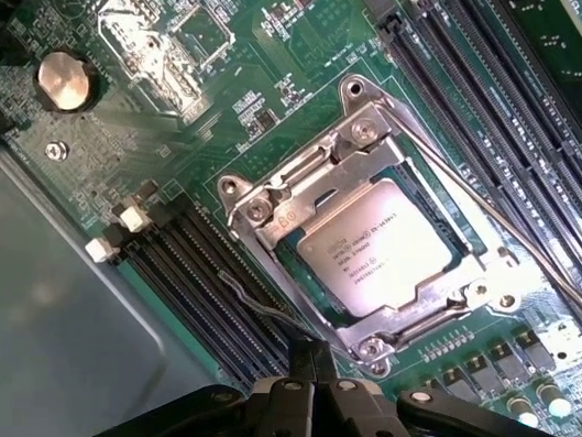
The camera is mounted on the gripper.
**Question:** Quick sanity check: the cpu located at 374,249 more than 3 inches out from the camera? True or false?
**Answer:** True.

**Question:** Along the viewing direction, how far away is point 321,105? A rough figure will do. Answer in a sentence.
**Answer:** The camera sees point 321,105 at a depth of 15 centimeters.

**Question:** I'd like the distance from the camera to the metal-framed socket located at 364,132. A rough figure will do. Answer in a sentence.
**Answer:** The distance from the camera to the metal-framed socket located at 364,132 is 14 centimeters.

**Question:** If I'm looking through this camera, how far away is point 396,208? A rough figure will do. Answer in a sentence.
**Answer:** Along the camera's viewing axis, point 396,208 is 15 centimeters out.

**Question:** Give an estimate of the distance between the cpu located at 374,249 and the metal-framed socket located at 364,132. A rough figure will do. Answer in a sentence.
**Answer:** The segment joining the cpu located at 374,249 and the metal-framed socket located at 364,132 has a length of 4 centimeters.

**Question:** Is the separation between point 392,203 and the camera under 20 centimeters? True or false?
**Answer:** True.

